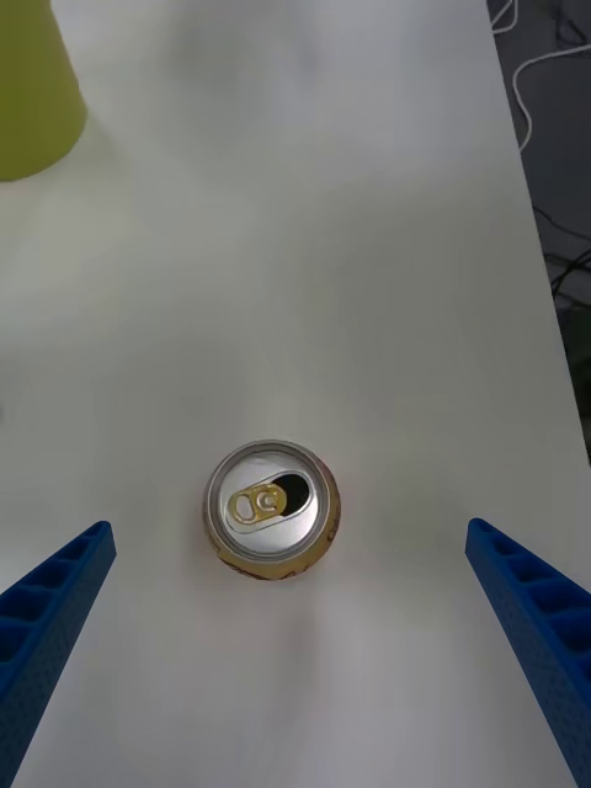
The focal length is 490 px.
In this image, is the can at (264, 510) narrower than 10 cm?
yes

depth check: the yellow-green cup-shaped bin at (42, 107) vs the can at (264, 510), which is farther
The yellow-green cup-shaped bin is more distant.

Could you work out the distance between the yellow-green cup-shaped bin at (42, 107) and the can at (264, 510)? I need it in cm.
43.4 cm or so.

